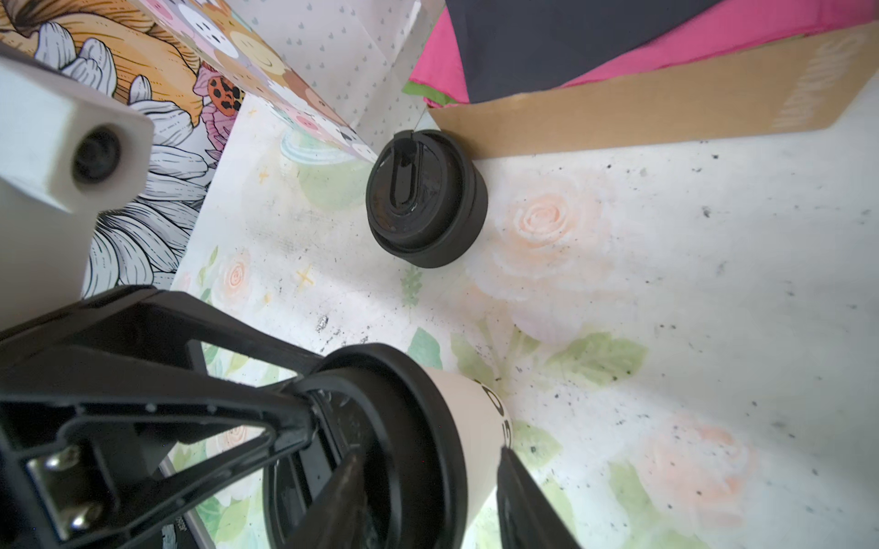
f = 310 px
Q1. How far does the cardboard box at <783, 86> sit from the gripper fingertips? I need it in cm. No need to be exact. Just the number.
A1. 20

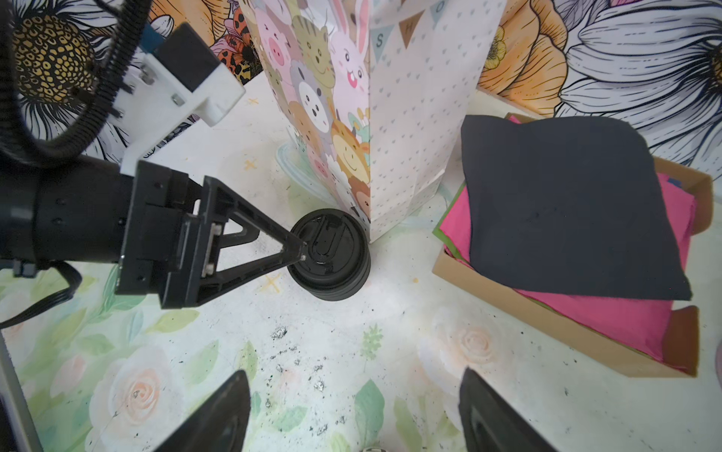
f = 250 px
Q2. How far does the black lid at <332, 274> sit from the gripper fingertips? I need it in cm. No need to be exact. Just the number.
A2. 16

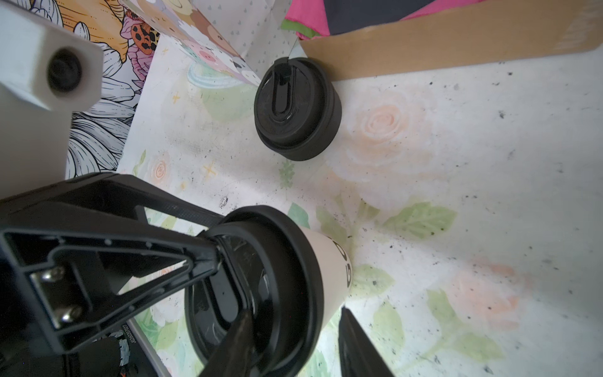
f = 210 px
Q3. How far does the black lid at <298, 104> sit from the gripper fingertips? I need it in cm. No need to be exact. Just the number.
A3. 16

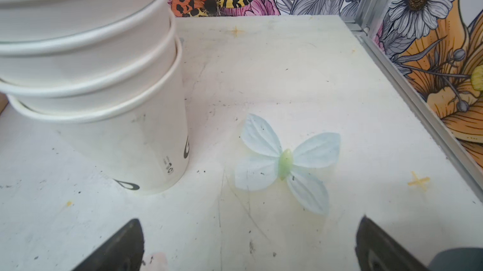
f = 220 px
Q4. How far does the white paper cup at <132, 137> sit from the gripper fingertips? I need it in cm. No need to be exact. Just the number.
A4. 8

